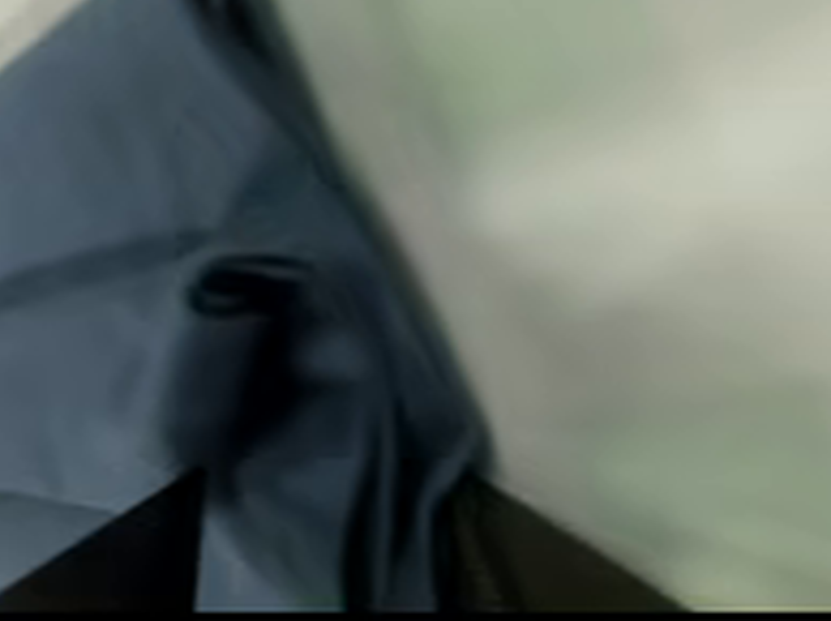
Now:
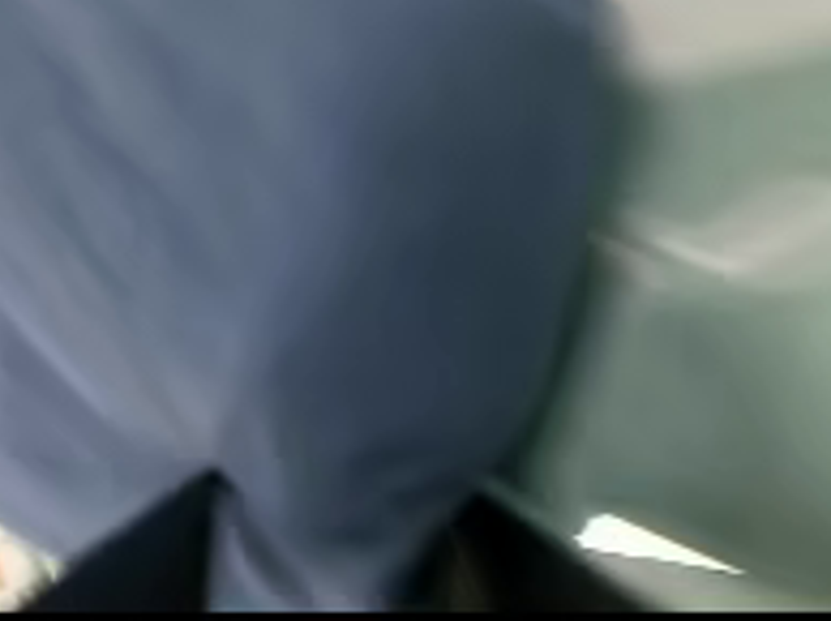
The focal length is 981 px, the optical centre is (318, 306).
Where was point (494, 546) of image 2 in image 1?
on the gripper
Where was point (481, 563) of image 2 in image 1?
on the gripper
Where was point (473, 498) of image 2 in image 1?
on the gripper
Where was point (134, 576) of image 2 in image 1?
on the gripper
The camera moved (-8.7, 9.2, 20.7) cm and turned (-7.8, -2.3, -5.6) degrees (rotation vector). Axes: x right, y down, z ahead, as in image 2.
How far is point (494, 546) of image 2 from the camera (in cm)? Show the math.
Same point in image 1: it moves with the camera, so can't triangulate
Depth ≈ 15.8 cm
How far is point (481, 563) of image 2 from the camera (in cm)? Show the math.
Same point in image 1: it moves with the camera, so can't triangulate
Depth ≈ 15.9 cm
